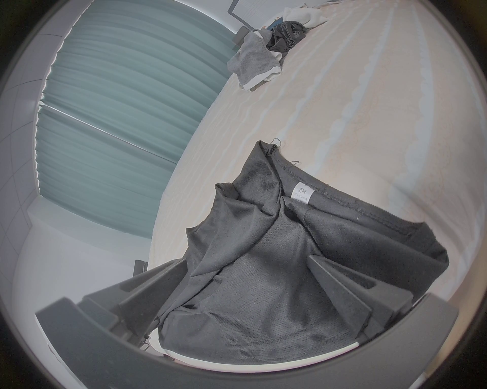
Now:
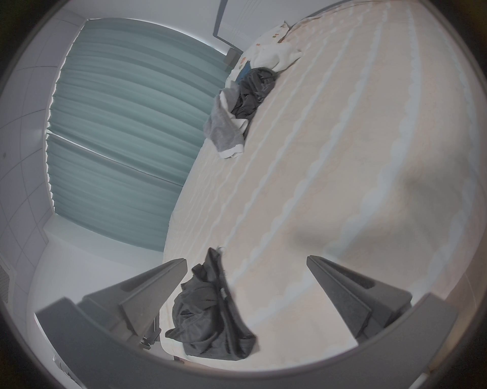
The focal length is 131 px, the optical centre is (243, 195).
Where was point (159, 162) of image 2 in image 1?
[155, 137]
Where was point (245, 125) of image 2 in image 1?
[280, 57]
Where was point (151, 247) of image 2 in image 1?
[139, 233]
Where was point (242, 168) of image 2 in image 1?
[287, 77]
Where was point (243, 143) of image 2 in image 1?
[280, 66]
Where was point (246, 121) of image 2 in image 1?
[280, 54]
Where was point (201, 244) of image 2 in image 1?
[221, 174]
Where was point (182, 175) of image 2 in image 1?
[178, 152]
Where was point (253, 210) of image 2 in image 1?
[323, 85]
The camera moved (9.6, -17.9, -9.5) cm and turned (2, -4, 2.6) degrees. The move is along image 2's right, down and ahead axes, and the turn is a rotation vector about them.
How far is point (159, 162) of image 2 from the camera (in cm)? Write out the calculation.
Same point in image 1: (155, 137)
Lens distortion: too large to triangulate
Estimated depth: about 149.1 cm
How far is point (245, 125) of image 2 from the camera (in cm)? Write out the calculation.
Same point in image 1: (280, 57)
Lens distortion: too large to triangulate
Estimated depth: about 35.2 cm
